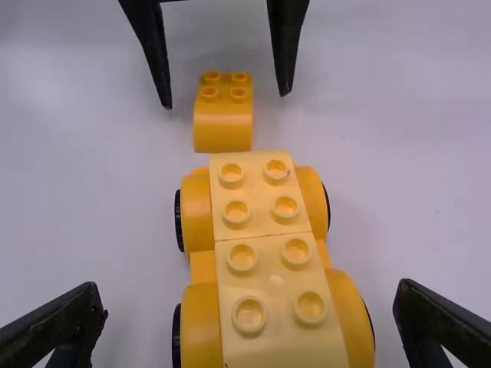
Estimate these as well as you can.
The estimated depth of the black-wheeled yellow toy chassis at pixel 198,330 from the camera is 8.3 cm.
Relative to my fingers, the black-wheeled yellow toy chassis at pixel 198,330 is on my left.
